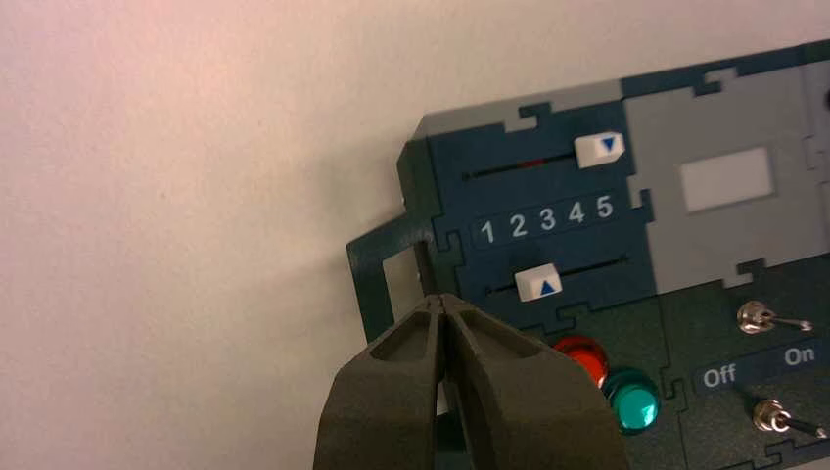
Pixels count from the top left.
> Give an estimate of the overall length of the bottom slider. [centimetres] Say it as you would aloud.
Two centimetres.
